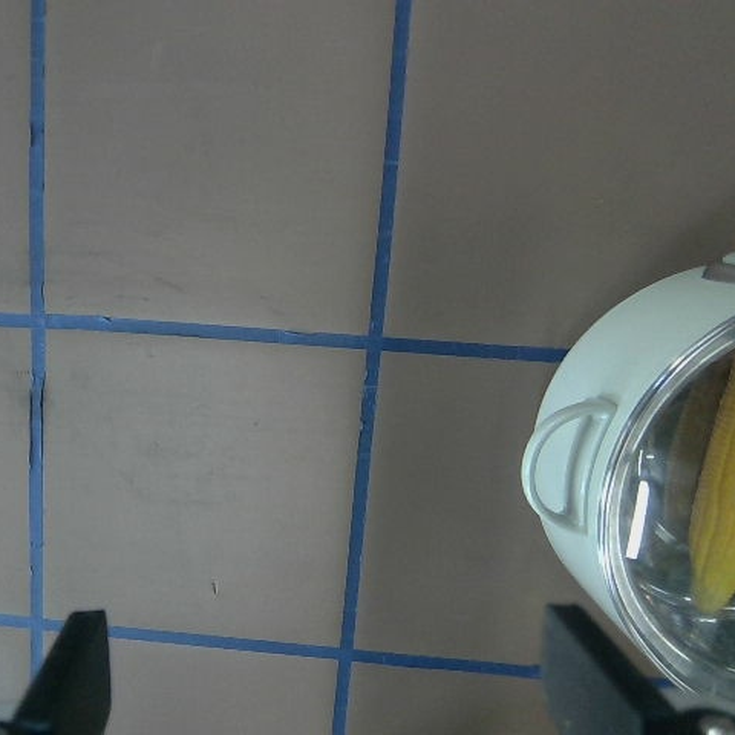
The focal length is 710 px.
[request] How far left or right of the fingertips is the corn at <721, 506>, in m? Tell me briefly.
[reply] Should be 0.259 metres to the right.
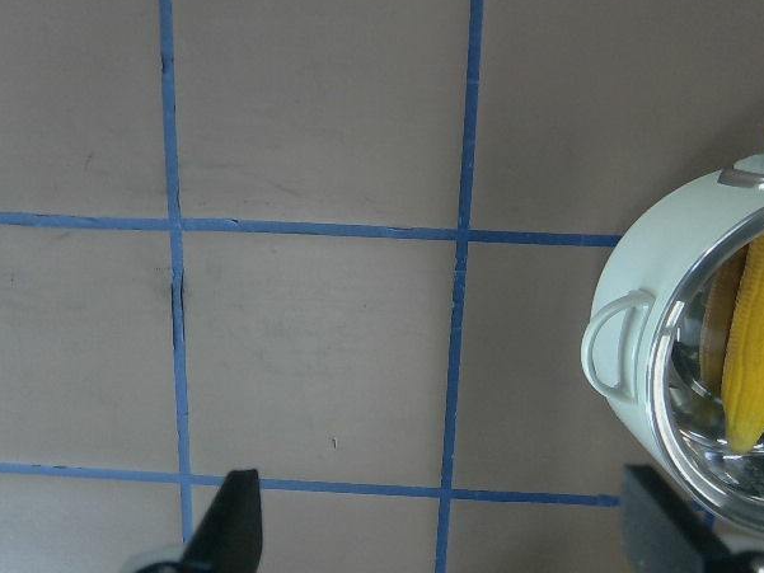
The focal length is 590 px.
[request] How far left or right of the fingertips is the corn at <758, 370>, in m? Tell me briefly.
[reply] Should be 0.251 metres to the right.
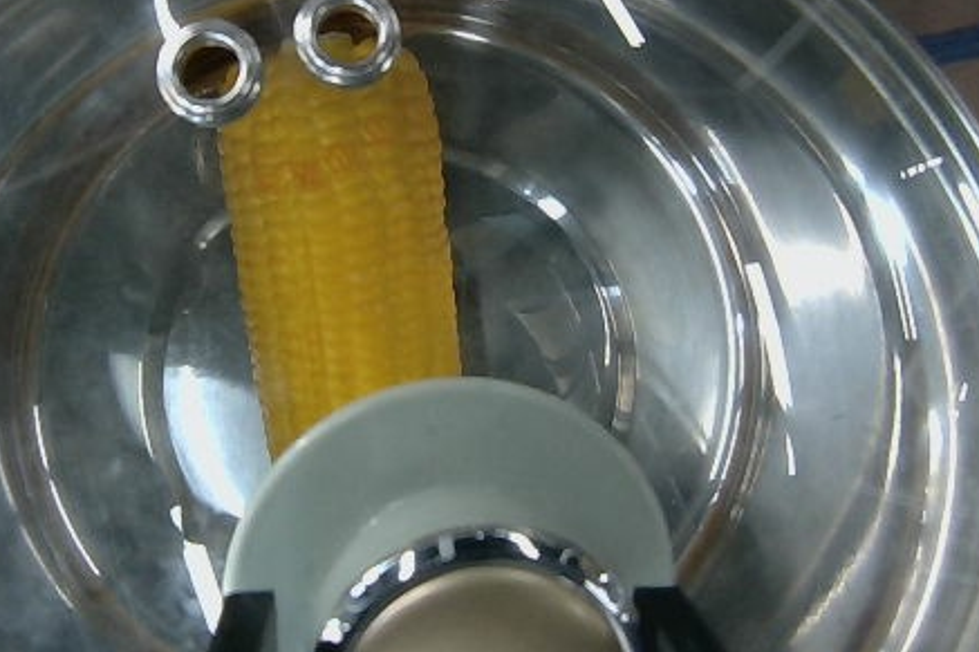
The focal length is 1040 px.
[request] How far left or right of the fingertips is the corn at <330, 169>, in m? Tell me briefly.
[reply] Should be 0.022 metres to the left.
